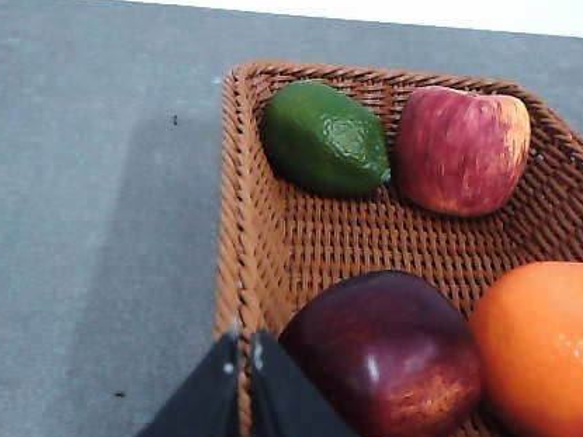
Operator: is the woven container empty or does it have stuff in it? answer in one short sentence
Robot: it has stuff in it.
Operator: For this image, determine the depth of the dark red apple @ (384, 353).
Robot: Roughly 20.2 cm.
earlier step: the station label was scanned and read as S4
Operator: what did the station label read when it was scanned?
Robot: it read S4
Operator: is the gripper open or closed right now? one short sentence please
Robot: it looks closed or nearly so, with the tips close together.
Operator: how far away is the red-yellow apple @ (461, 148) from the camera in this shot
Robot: Roughly 33.4 cm.
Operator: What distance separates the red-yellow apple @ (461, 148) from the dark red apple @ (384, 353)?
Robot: Roughly 16.4 cm.
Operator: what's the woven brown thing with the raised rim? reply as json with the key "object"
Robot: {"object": "basket"}
